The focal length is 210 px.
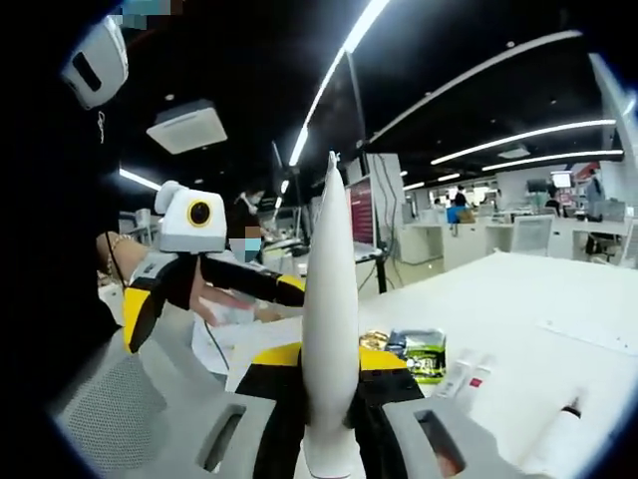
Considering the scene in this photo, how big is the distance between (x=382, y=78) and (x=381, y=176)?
271.7 centimetres

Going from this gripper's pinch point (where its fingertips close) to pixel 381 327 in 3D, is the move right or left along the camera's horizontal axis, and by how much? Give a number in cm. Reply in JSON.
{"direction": "right", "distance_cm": 10.2}

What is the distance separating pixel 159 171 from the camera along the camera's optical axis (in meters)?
3.067

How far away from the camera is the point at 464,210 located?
8.255ft

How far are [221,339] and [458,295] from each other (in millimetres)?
650

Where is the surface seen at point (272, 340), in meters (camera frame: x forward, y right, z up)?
(0.443, -0.135, -0.214)

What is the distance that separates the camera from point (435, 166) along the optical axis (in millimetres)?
4840

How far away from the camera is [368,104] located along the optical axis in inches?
107.33

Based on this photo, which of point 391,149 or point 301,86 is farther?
point 391,149

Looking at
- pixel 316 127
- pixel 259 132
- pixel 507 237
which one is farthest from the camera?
pixel 259 132

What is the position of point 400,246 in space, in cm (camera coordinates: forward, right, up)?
(371.4, 126.8, 3.2)

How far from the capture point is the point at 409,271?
3.321m

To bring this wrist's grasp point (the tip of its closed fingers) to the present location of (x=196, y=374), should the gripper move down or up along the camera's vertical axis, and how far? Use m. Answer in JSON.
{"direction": "down", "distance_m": 0.152}

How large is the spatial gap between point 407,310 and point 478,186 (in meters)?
5.740

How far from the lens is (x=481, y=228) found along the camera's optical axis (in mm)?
2042

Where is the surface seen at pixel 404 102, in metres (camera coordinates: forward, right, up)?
(2.612, 1.166, 2.333)

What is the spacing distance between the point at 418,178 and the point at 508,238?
11.818ft

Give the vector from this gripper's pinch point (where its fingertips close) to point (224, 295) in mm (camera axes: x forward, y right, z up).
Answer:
(90, -134, 1)

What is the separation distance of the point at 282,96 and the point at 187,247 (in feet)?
9.389

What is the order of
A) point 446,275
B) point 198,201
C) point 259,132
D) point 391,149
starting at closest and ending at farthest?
point 198,201 < point 446,275 < point 259,132 < point 391,149

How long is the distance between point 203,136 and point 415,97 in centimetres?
317.8

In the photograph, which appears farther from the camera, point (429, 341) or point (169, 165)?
point (169, 165)

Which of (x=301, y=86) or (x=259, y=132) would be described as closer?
(x=301, y=86)

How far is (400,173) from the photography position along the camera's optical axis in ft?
15.460

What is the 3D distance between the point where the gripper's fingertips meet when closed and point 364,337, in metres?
0.314

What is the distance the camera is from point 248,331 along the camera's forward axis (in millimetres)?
499

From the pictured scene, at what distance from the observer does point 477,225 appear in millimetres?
2110
